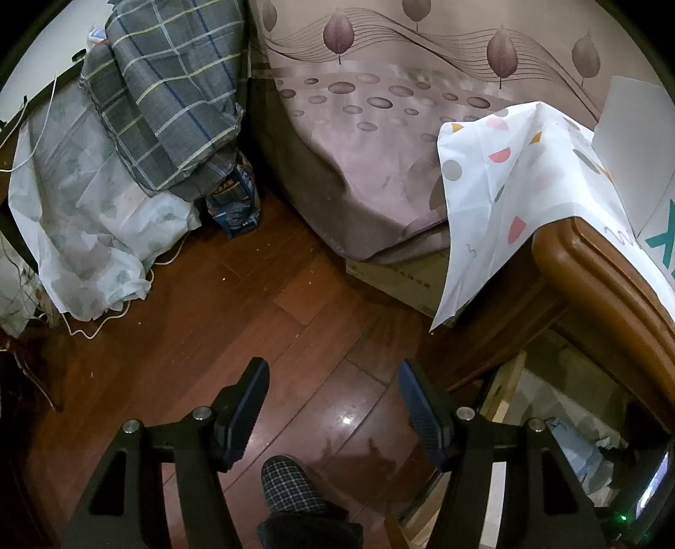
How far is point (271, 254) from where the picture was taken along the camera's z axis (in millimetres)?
721

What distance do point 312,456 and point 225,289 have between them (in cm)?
48.3

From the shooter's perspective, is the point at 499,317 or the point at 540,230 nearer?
the point at 540,230

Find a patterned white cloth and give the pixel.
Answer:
(506, 186)

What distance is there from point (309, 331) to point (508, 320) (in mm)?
473

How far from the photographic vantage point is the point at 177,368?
0.565 metres

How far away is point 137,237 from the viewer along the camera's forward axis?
60.4cm

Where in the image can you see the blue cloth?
(578,456)

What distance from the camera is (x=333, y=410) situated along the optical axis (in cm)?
50.1

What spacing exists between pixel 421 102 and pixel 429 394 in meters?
0.460

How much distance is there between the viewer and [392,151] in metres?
0.414

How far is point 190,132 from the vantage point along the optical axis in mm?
447

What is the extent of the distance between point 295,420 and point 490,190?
55.0 cm

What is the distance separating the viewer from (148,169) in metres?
0.536

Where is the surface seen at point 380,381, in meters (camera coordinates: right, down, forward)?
(0.098, 0.193, 0.525)

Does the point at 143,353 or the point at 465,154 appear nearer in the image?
the point at 465,154

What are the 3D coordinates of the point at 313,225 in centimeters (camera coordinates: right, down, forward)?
(-5.5, -17.5, 68.1)

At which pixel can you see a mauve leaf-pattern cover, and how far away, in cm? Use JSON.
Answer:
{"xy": [380, 127], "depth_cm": 40.2}

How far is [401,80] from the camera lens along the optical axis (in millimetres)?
327

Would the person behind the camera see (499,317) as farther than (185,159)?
No
